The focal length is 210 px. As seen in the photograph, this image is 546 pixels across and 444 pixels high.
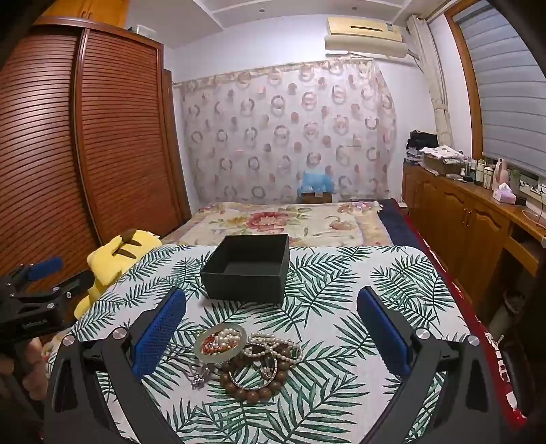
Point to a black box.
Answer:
(248, 273)

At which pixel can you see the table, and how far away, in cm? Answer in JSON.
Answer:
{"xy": [392, 273], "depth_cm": 33.4}

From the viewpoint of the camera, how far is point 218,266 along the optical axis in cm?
37.8

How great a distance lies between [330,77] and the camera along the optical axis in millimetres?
1647

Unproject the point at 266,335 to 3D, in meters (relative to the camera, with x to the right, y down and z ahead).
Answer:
(-0.008, 0.139, 0.255)

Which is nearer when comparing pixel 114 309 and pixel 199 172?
pixel 114 309

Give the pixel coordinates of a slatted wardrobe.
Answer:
(85, 136)

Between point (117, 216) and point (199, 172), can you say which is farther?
point (199, 172)

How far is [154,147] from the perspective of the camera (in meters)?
1.130

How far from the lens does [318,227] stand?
1.202m

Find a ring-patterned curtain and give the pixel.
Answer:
(286, 133)

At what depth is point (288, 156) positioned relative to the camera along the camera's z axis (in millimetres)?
2088

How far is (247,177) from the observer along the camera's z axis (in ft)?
7.336

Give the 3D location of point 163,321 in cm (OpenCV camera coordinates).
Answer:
(-4.9, 4.1, 8.0)

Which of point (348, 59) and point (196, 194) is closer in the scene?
point (348, 59)

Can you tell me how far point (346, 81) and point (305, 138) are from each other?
77.9 centimetres

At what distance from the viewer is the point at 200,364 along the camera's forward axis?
218 millimetres

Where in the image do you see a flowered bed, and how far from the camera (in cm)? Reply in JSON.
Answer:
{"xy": [283, 220], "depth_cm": 133.0}

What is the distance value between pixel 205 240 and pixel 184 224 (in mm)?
379

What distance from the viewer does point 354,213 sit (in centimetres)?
129.7

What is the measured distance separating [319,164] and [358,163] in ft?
1.328

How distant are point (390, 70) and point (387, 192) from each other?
1378 millimetres

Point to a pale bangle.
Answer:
(220,343)
